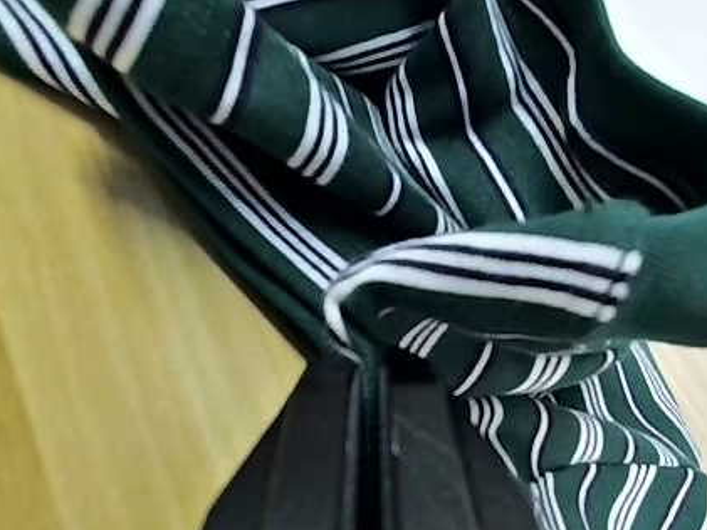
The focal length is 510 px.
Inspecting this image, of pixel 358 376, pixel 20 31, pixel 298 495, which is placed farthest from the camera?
pixel 20 31

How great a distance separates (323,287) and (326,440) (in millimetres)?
55

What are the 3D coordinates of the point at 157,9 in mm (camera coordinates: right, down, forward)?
(-33, -43, 90)

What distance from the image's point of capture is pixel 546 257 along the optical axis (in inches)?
2.80

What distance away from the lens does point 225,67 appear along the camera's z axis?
9.9 cm

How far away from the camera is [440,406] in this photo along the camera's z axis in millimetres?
70

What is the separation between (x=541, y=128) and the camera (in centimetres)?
13.6

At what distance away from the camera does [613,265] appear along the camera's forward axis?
6.9 centimetres

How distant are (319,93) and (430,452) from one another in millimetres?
80

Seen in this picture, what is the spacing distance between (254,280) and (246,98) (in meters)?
0.04

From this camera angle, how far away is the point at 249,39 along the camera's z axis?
102mm

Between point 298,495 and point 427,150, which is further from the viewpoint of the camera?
point 427,150

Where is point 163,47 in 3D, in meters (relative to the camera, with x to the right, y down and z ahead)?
(-0.033, -0.038, 0.093)

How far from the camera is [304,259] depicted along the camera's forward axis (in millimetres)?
119

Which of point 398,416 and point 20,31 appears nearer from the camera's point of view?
point 398,416

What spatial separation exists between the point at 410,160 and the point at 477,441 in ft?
0.31

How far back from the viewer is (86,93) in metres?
0.12

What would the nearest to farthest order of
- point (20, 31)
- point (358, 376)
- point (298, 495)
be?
point (298, 495), point (358, 376), point (20, 31)

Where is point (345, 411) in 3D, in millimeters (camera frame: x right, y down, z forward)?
(-1, 21, 69)

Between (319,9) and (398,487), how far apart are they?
11.9cm

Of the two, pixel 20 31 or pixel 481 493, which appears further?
pixel 20 31

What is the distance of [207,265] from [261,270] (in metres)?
0.01

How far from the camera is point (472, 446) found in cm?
6.5
